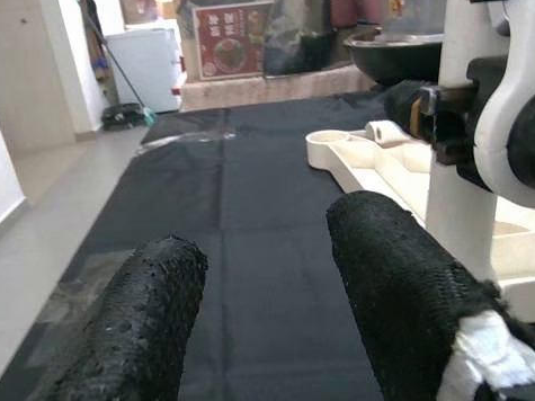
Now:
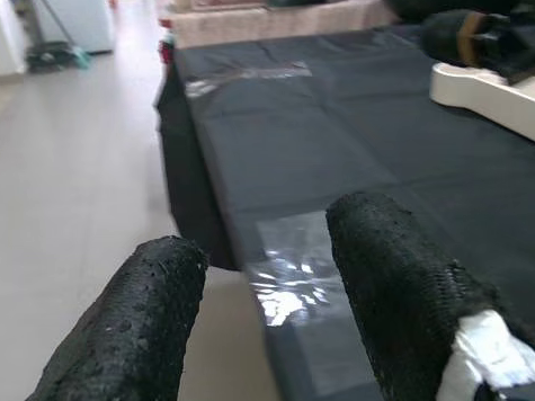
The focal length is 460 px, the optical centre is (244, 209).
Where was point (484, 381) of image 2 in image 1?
on the gripper
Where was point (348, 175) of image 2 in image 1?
[189, 228]
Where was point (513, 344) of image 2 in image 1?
on the gripper
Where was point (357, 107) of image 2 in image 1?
[250, 170]
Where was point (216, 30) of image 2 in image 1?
[218, 97]
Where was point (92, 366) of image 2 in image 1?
on the gripper
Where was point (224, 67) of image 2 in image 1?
[180, 132]
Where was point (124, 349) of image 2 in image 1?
on the gripper
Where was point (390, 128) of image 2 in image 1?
[258, 189]
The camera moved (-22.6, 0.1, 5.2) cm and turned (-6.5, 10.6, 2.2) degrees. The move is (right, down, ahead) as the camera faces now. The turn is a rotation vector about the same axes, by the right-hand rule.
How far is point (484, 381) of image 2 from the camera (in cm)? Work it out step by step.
Same point in image 1: it moves with the camera, so can't triangulate
Depth ≈ 5.5 cm
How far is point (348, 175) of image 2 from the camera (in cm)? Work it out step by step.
Same point in image 1: (189, 228)
Lens distortion: small
Corrected for the turn = (189, 228) rotated by (6.5, -10.6, -2.2) degrees = (99, 179)
Disparity in x = 99 − 348 = -249 px
Pixels from centre = 99 − 244 = -145 px
Depth = (focal length × move right − pixels from centre × move ahead) ÷ disparity = (460 × (-22.6) − (-145) × 5.2) ÷ (-249) = (-10396 − (-754)) ÷ (-249) = -9642 ÷ (-249) = 38.7 cm
